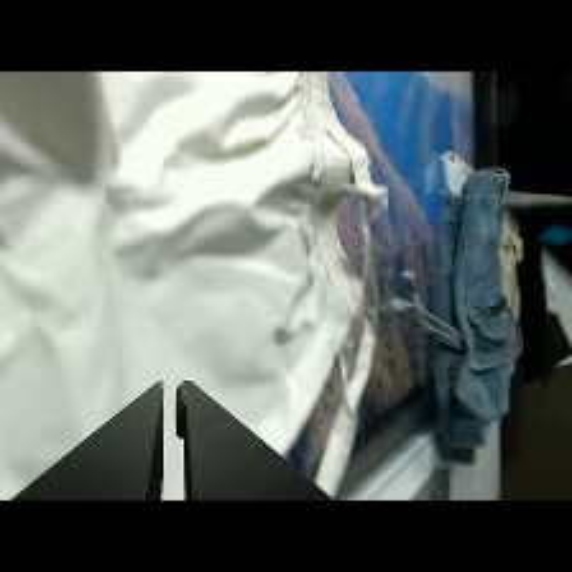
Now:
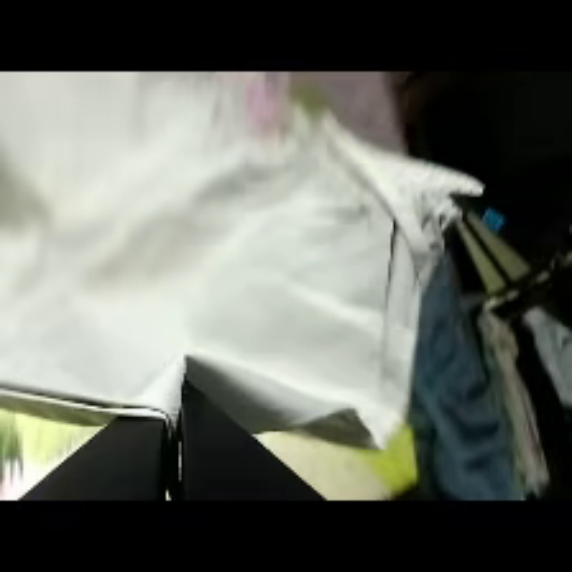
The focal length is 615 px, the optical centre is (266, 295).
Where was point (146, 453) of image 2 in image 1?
on the gripper
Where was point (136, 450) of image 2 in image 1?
on the gripper
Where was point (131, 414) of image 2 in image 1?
on the gripper
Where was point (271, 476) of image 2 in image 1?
on the gripper
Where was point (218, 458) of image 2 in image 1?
on the gripper
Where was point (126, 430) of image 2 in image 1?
on the gripper
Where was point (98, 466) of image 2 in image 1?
on the gripper
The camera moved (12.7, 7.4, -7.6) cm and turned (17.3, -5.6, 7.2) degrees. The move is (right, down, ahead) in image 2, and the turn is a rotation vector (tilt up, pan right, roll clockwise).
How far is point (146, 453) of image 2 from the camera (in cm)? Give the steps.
Same point in image 1: it moves with the camera, so can't triangulate
Estimated depth ≈ 12.0 cm
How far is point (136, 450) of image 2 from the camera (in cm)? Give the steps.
Same point in image 1: it moves with the camera, so can't triangulate
Estimated depth ≈ 11.8 cm
